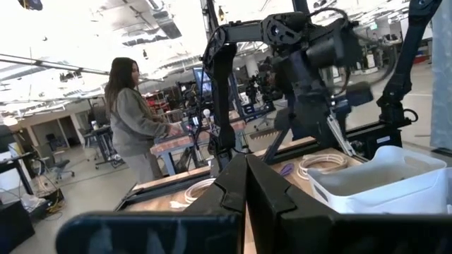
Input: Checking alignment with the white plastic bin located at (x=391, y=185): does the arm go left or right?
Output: right
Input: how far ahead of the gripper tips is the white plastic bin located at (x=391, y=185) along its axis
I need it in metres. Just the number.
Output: 0.209
